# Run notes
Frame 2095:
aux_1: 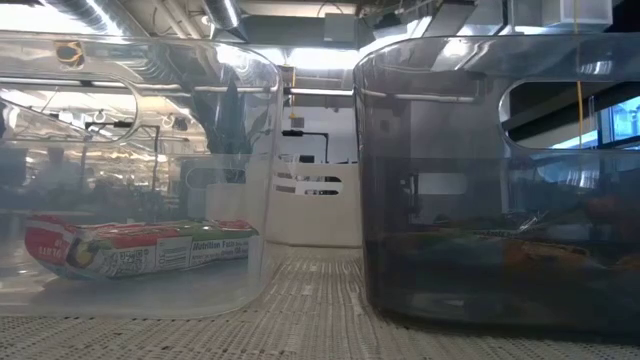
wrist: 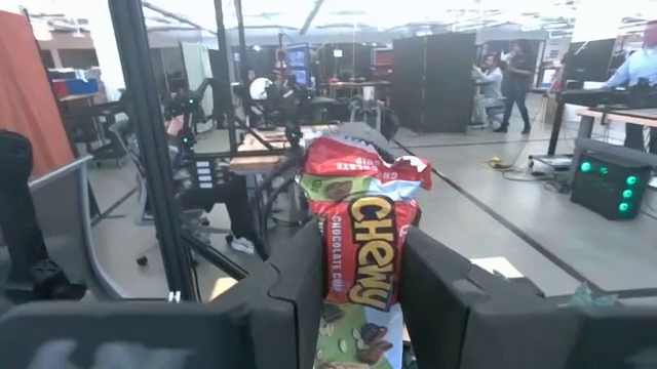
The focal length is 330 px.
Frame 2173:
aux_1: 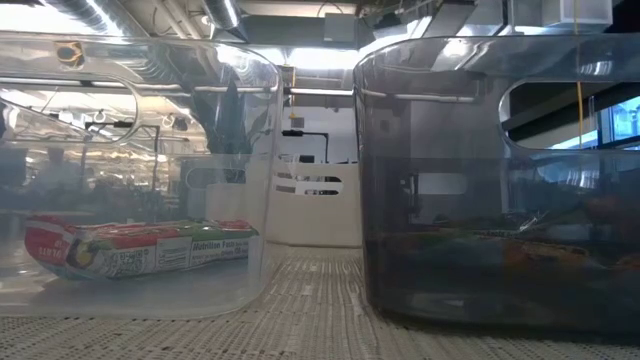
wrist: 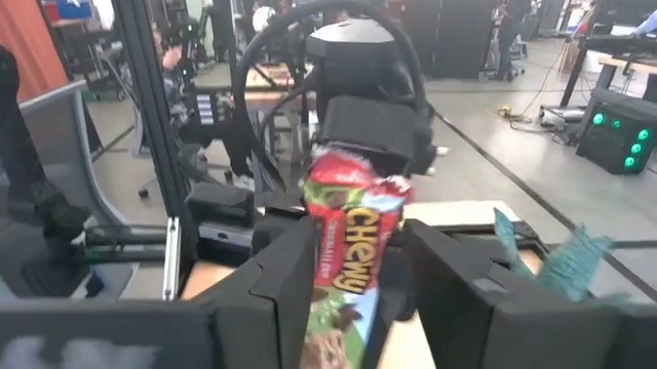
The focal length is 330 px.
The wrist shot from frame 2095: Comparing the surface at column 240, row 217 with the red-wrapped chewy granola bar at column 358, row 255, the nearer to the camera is the red-wrapped chewy granola bar at column 358, row 255.
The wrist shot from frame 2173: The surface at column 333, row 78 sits 0.20 meters from the camera.
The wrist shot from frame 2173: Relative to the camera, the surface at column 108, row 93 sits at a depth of 5.15 meters.
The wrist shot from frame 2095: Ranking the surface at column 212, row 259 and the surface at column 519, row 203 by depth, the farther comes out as the surface at column 519, row 203.
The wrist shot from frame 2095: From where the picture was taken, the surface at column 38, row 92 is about 2.43 meters away.
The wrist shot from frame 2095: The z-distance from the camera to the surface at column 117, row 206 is 3.85 meters.
